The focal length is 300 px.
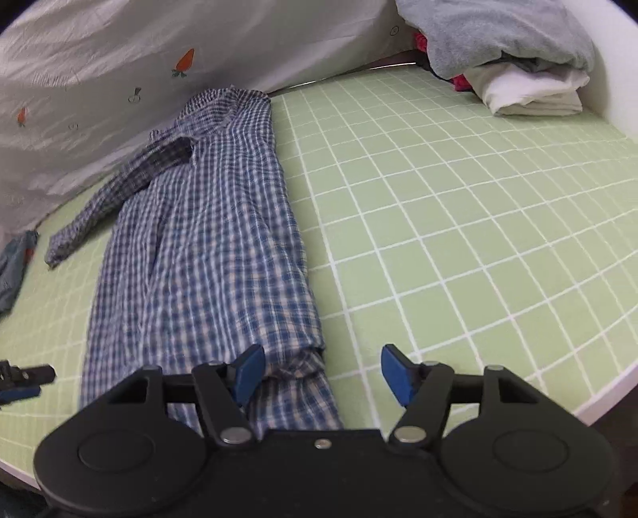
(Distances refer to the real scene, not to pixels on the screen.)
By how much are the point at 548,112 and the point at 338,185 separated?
384 mm

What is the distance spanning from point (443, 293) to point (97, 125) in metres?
0.76

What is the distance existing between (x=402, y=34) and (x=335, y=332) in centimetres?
61.8

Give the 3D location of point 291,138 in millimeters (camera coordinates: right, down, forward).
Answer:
(-47, -194, 385)

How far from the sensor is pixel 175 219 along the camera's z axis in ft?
0.96

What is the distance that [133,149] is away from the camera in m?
0.54

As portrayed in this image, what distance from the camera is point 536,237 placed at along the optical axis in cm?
21.1

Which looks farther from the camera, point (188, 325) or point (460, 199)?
point (460, 199)

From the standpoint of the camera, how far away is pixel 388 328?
198 millimetres

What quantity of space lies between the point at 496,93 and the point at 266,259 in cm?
39.1

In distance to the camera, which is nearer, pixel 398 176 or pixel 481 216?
pixel 481 216

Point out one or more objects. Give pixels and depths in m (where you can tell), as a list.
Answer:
- crumpled denim garment (12,271)
- green gridded cloth (459,239): 0.227 m

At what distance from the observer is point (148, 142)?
537mm

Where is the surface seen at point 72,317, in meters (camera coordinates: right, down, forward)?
(-0.335, 0.054, 0.284)

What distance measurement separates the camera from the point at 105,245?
35.5 cm

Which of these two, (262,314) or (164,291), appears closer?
(262,314)

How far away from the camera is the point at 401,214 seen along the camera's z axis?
0.26 meters

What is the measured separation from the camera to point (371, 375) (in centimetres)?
18.2
